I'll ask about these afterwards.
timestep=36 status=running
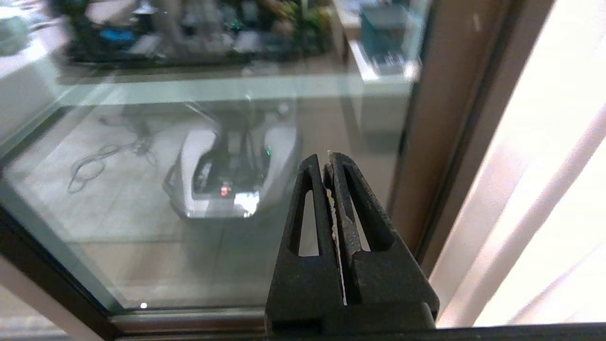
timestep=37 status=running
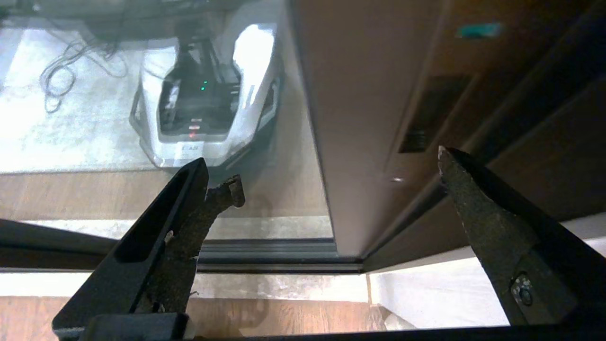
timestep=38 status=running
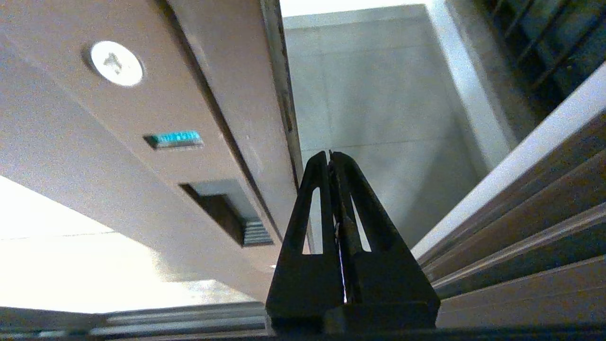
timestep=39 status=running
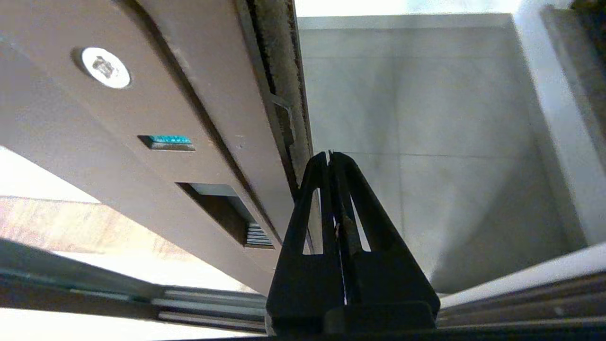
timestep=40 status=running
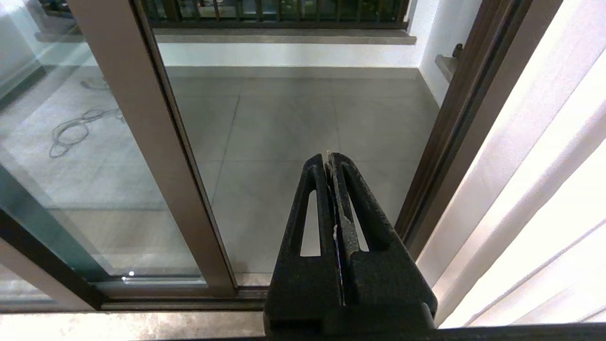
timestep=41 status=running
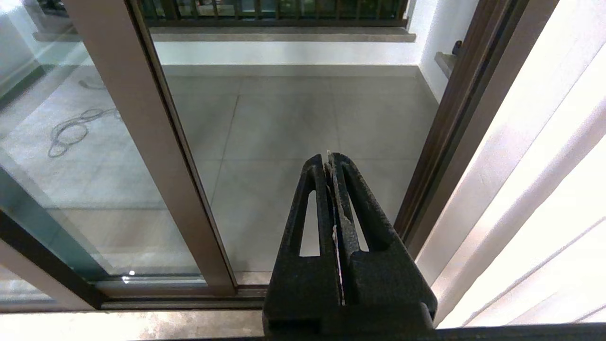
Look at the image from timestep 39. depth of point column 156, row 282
It's about 116.0 cm away.
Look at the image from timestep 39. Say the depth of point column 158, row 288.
Close to 115.8 cm.
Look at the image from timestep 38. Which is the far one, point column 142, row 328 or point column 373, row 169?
That would be point column 373, row 169.
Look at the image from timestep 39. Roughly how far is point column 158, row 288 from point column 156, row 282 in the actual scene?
About 2.6 cm, straight-line.
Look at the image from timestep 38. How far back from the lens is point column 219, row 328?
Close to 106.8 cm.
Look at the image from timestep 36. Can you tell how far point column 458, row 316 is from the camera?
It's about 71.3 cm away.
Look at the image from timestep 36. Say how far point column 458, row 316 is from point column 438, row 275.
Best guess: 9.7 cm.
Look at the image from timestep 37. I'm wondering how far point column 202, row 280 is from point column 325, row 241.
Around 50.8 cm, point to point.
